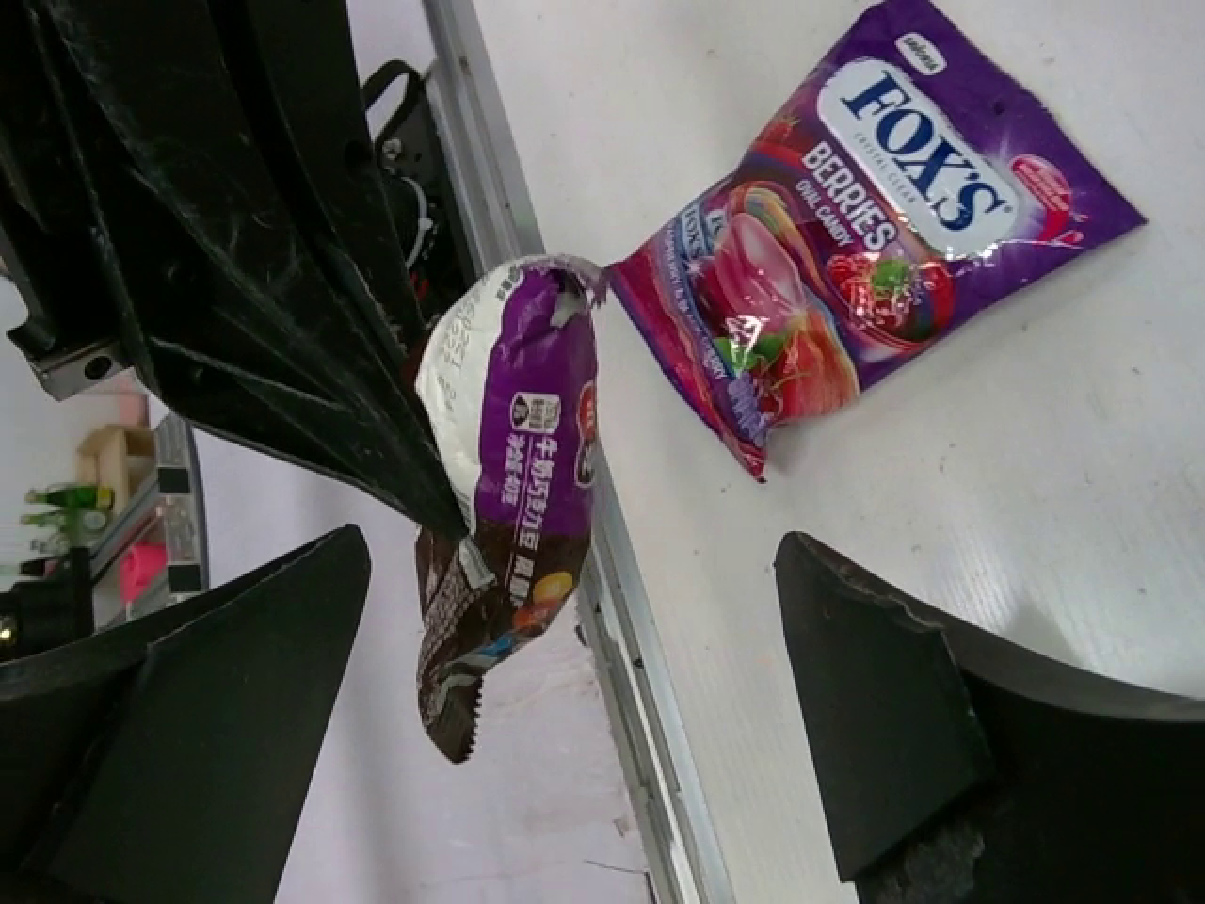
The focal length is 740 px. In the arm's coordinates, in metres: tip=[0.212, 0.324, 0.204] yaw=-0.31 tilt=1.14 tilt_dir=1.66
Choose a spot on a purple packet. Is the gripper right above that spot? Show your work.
Purple packet: pixel (914, 187)
Going straight down, the gripper lands at: (571, 545)
Error right in the image ≈ 0.024 m
Error up in the image ≈ 0.127 m
Image right, in the arm's axes = (cos(yaw), sin(yaw)) = (cos(-0.31), sin(-0.31)) = (0.952, -0.305)
Image up, in the arm's axes = (-sin(yaw), cos(yaw)) = (0.305, 0.952)
Move = error right × image right + error up × image up = 0.024 × (0.952, -0.305) + 0.127 × (0.305, 0.952) = (0.062, 0.114) m
Goal = tip + move = (0.212, 0.324) + (0.062, 0.114) = (0.274, 0.438) m
Distance to move = √(0.062² + 0.114²) = 0.130 m
Lined up (within 0.02 m)? 0.130 ≥ 0.02, so no
